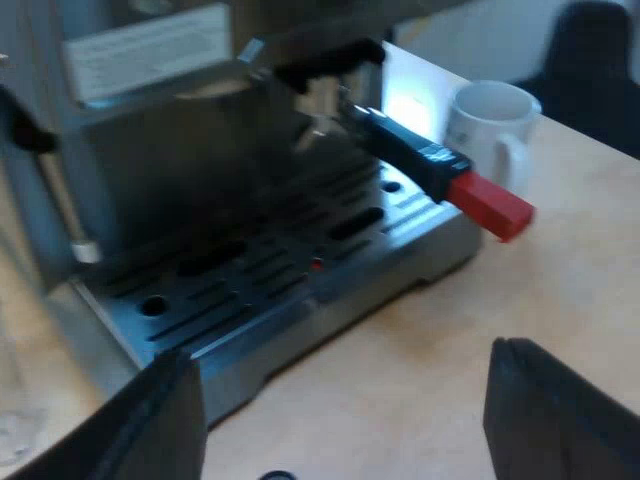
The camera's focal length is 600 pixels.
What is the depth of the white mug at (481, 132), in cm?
53.6
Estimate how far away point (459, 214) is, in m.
0.490
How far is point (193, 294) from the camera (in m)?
0.412
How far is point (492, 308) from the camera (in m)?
0.491
